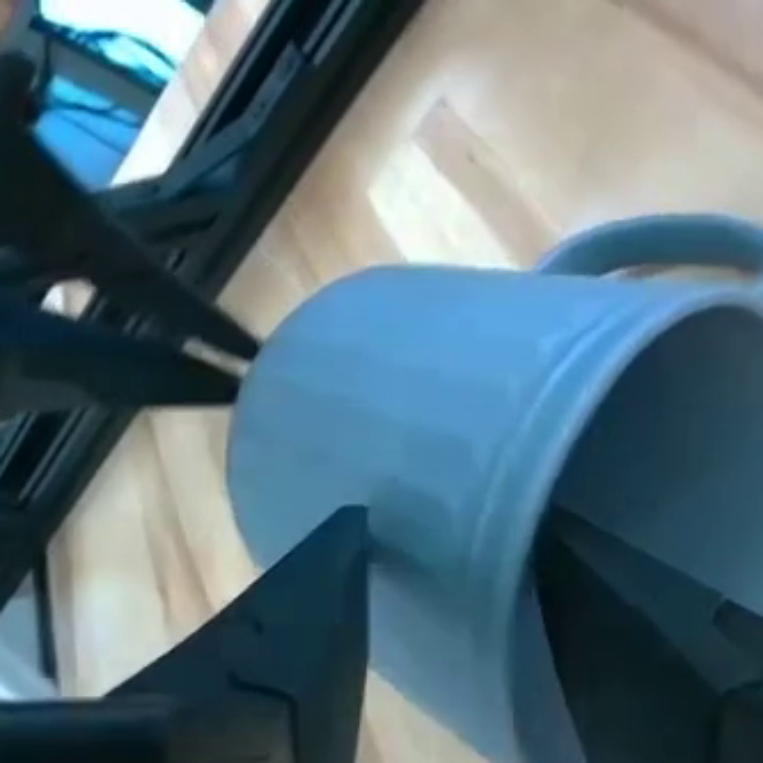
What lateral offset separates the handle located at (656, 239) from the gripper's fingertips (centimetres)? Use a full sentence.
The lateral offset of the handle located at (656, 239) from the gripper fingertips is 5.0 centimetres to the right.
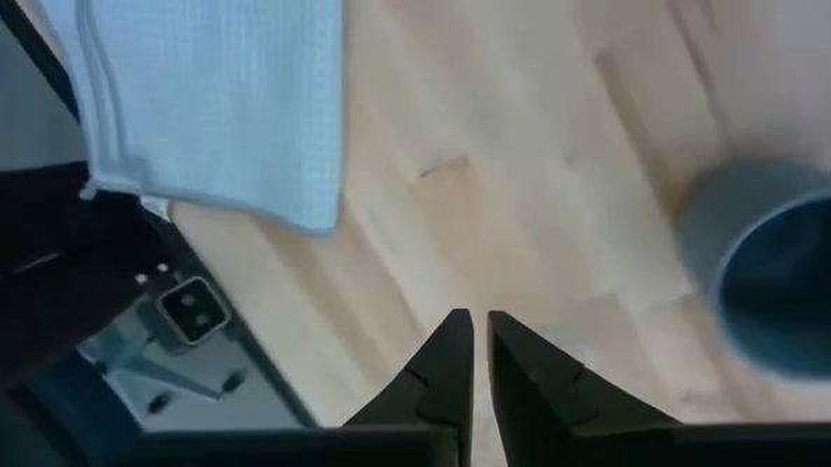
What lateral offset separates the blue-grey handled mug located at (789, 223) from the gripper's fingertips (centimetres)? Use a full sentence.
The lateral offset of the blue-grey handled mug located at (789, 223) from the gripper fingertips is 18.0 centimetres to the right.
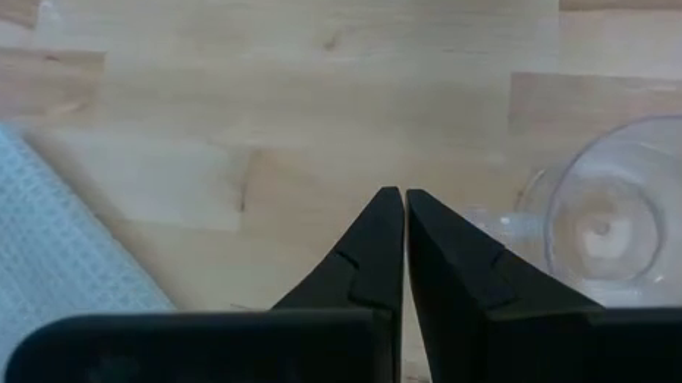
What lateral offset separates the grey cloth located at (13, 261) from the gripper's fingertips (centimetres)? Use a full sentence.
The lateral offset of the grey cloth located at (13, 261) from the gripper fingertips is 18.4 centimetres to the left.
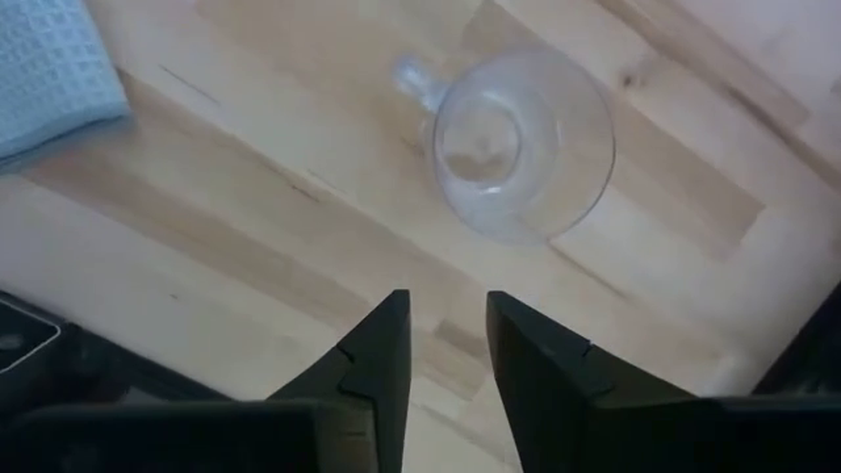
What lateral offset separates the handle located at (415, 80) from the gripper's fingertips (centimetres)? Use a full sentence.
The lateral offset of the handle located at (415, 80) from the gripper fingertips is 1.2 centimetres to the left.
